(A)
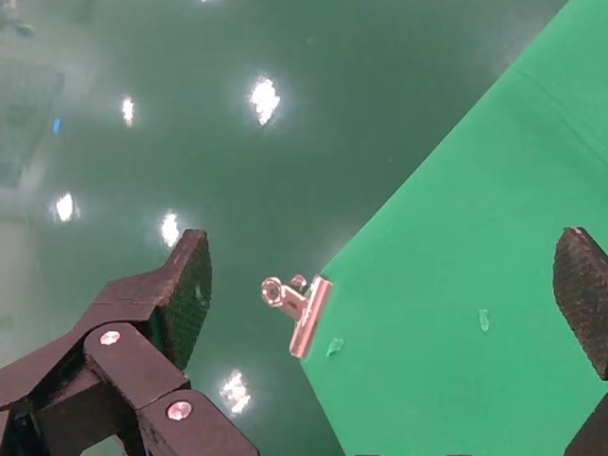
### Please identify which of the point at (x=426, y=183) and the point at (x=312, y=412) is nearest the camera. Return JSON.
{"estimate": "point at (x=426, y=183)"}

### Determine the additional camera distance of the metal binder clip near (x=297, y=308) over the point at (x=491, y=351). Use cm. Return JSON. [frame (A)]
{"estimate_cm": 13.2}

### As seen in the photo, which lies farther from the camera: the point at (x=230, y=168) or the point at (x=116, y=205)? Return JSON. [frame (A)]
{"estimate": "point at (x=116, y=205)"}

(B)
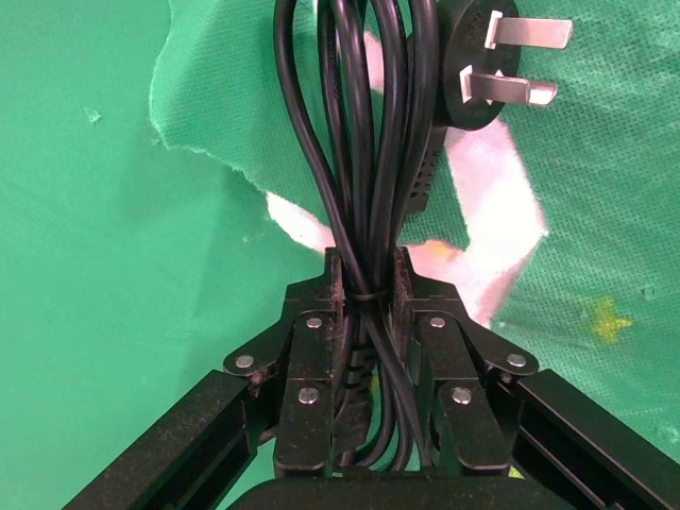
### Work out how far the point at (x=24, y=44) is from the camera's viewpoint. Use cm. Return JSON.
{"estimate_cm": 20.5}

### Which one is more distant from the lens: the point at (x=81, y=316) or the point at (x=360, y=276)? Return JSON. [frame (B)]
{"estimate": "point at (x=81, y=316)"}

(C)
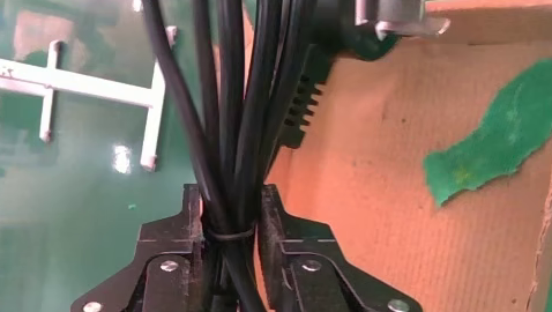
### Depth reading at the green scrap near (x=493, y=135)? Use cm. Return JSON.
{"estimate_cm": 28.9}

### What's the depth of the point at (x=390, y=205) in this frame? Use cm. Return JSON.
{"estimate_cm": 32.2}

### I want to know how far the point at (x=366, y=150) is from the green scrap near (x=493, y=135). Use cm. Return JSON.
{"estimate_cm": 7.4}

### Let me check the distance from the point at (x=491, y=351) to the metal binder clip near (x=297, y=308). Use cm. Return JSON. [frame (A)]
{"estimate_cm": 18.5}

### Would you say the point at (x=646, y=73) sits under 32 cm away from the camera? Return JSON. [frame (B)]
{"estimate": true}

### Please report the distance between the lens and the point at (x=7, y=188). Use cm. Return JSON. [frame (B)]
{"estimate_cm": 23.6}

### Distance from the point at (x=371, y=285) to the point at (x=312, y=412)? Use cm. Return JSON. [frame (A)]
{"estimate_cm": 13.4}

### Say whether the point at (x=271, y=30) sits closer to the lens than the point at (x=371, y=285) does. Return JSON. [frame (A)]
{"estimate": false}

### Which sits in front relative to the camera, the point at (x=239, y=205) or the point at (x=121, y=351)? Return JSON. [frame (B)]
{"estimate": "point at (x=239, y=205)"}

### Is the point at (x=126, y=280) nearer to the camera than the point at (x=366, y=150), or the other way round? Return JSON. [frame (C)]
{"estimate": "point at (x=126, y=280)"}

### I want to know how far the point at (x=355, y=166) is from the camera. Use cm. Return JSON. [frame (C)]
{"estimate_cm": 34.0}

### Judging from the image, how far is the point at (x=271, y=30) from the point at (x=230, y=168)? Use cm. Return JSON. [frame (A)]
{"estimate_cm": 14.2}

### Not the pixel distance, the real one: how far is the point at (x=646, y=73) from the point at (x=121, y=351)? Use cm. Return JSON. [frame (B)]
{"estimate_cm": 25.4}

